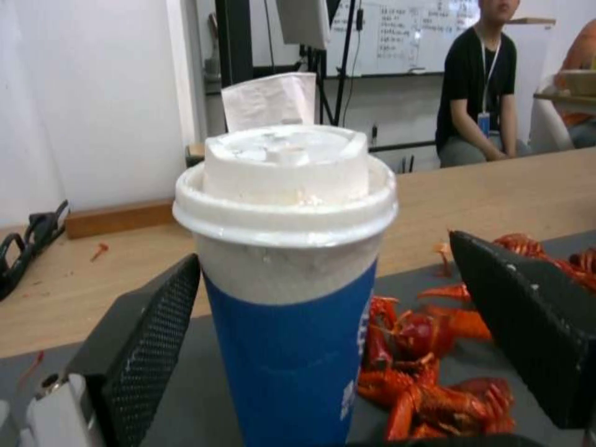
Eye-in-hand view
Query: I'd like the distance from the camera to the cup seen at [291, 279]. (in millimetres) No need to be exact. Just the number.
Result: 90
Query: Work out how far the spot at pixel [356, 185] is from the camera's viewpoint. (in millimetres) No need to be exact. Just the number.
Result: 104
